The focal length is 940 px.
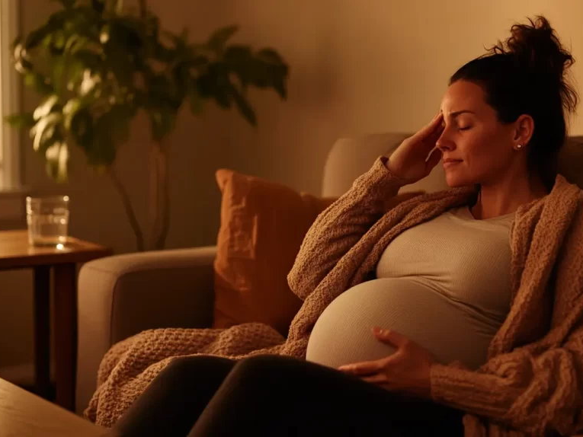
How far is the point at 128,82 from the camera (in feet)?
9.07

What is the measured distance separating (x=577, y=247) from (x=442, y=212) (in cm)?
40

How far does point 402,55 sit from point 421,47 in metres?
0.09

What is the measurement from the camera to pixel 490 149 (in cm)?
170

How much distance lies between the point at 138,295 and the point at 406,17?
118 cm

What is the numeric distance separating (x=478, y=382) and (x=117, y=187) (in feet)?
6.85

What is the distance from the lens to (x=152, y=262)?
2104mm

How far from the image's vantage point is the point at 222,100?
2.94 m

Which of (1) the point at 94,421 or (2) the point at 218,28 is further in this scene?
(2) the point at 218,28

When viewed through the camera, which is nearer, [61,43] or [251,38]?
[61,43]

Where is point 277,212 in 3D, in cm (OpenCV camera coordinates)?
(-3, -1, 207)

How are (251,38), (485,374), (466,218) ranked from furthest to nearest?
(251,38) > (466,218) > (485,374)

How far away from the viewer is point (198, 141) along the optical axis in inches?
138

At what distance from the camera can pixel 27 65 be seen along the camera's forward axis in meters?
2.86

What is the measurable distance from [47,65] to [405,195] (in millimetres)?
1423

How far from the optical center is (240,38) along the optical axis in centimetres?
338

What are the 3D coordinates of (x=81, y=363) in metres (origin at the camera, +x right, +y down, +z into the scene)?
(-0.47, 0.33, 2.13)

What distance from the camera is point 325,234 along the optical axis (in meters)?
1.84

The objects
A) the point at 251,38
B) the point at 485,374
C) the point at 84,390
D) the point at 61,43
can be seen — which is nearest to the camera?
the point at 485,374

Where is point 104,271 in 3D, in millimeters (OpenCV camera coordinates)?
(-413, 117, 2077)

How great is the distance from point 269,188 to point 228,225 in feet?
0.41

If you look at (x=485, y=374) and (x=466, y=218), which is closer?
(x=485, y=374)

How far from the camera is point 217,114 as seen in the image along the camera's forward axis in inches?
139
